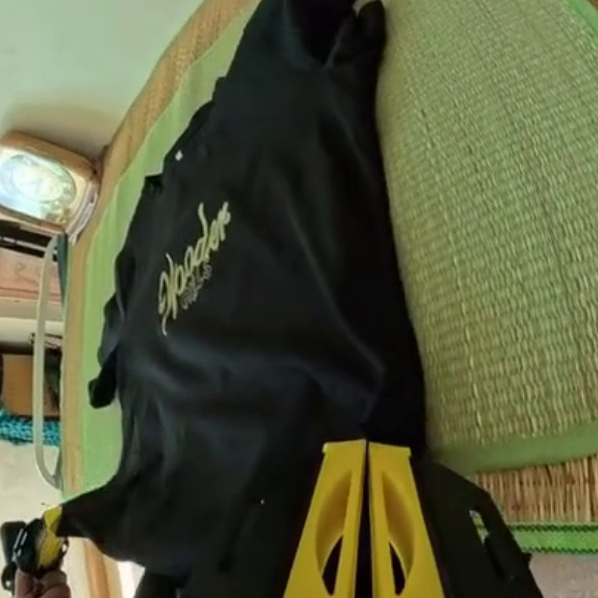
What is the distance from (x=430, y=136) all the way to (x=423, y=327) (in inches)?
5.01

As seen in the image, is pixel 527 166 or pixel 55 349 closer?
pixel 527 166

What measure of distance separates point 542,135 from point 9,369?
2.767m

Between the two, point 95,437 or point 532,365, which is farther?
point 95,437

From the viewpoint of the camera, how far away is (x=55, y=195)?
46.90 inches

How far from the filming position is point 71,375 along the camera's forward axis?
106.6cm

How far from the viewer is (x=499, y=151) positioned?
216 mm

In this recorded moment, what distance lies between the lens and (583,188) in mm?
175

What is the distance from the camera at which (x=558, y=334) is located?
0.164m

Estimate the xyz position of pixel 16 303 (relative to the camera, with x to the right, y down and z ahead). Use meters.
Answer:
(-1.509, -0.095, 2.033)

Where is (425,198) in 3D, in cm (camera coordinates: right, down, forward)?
(7.3, -6.4, 24.9)

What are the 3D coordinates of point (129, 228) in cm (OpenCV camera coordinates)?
(-29.2, -13.7, 72.0)

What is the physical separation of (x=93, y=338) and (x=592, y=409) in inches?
37.62

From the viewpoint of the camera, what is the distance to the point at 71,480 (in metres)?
0.966

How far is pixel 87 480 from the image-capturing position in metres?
0.824

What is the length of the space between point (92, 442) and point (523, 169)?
2.968 ft

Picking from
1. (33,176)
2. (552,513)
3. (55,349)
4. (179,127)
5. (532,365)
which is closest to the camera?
(552,513)

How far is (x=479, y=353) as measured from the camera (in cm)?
19.3

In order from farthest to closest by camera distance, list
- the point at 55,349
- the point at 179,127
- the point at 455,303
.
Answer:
the point at 55,349
the point at 179,127
the point at 455,303

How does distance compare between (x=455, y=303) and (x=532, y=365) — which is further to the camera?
(x=455, y=303)

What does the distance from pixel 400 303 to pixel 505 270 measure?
6.5 cm

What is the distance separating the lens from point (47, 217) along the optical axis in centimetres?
127.6

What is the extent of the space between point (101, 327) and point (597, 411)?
0.898m
